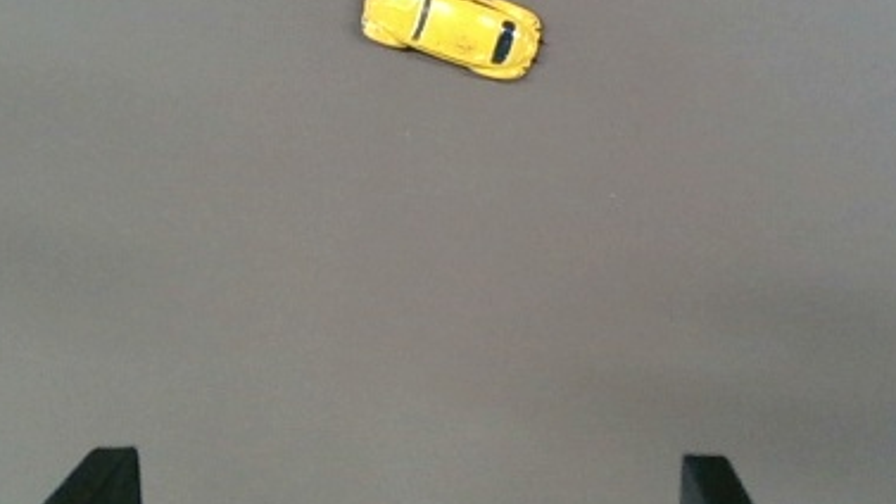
State the distance between the gripper fingertips and the yellow beetle car. [inches] -> 15.7 inches.
